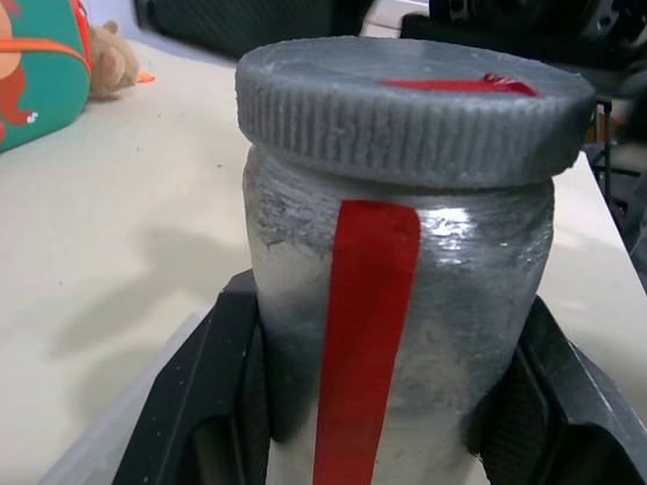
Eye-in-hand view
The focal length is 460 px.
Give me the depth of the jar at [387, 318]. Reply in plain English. In this image, the depth of the jar at [387, 318] is roughly 57 millimeters.
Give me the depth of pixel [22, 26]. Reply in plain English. In this image, the depth of pixel [22, 26] is roughly 363 millimeters.
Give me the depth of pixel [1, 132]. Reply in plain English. In this image, the depth of pixel [1, 132] is roughly 375 millimeters.
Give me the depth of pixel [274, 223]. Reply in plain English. In this image, the depth of pixel [274, 223] is roughly 61 millimeters.
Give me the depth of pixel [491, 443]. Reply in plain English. In this image, the depth of pixel [491, 443] is roughly 74 millimeters.
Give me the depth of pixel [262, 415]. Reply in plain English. In this image, the depth of pixel [262, 415] is roughly 72 millimeters.
